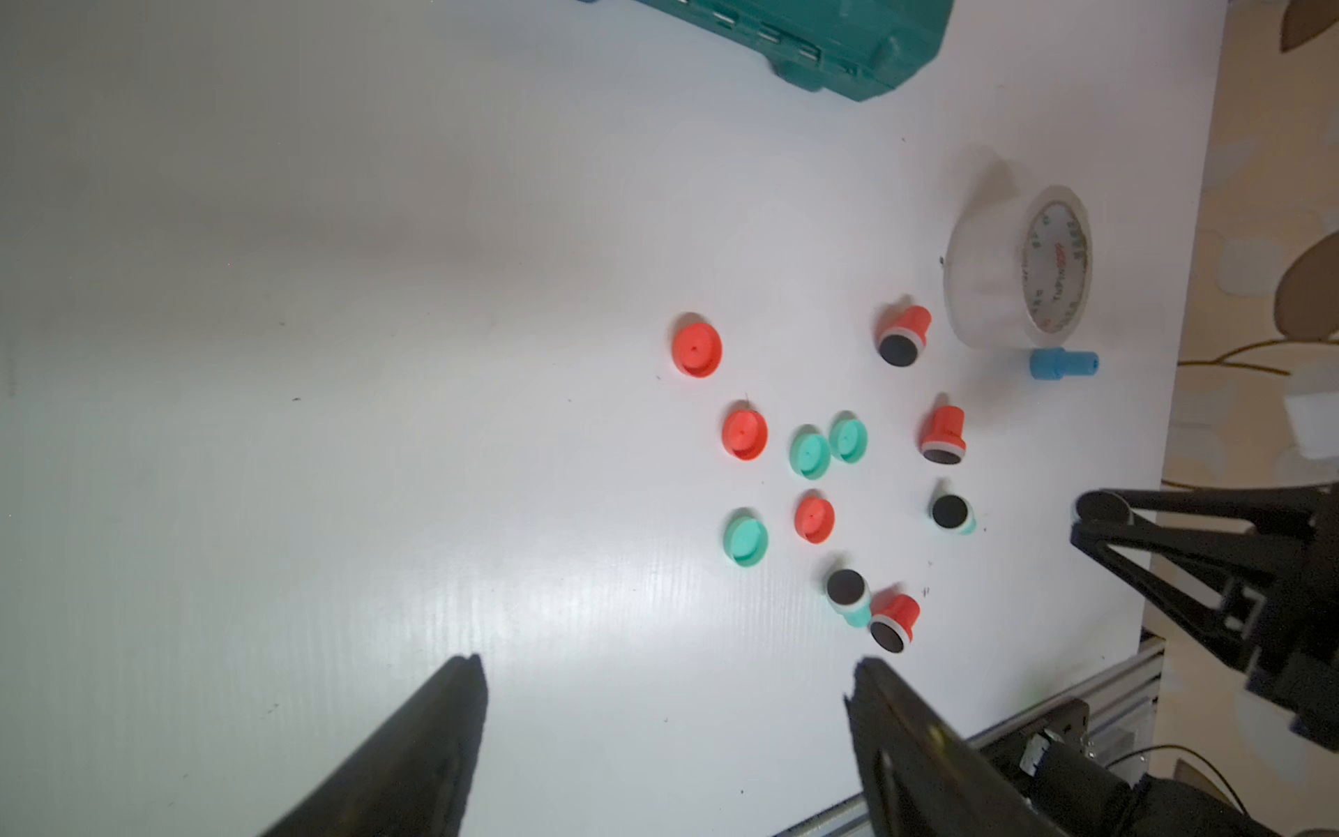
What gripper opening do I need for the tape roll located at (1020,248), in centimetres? 10.3 centimetres
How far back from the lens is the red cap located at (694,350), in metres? 0.243 metres
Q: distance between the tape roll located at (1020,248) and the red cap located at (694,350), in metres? 0.219 metres
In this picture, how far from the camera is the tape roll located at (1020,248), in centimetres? 28.9 centimetres
